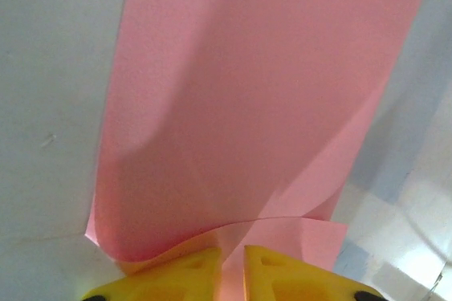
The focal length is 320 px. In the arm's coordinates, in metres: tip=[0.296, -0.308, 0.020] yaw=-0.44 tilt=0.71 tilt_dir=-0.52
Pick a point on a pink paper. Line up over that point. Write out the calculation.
Pink paper: pixel (256, 56)
Going straight down, the gripper lands at: (222, 255)
Offset right in the picture ~ 0.013 m
Offset up in the picture ~ 0.057 m
Picture right, in the arm's axes = (cos(yaw), sin(yaw)) = (cos(-0.44), sin(-0.44)) = (0.905, -0.426)
Picture up, in the arm's axes = (-sin(yaw), cos(yaw)) = (0.426, 0.905)
Move = offset right * picture right + offset up * picture up = 0.013 * (0.905, -0.426) + 0.057 * (0.426, 0.905) = (0.036, 0.046) m
New position = tip + move = (0.296, -0.308) + (0.036, 0.046) = (0.332, -0.262) m
Length of the move = sqrt(0.036**2 + 0.046**2) = 0.058 m
Lined up before the move (within 0.02 m)? 0.058 >= 0.02, so no
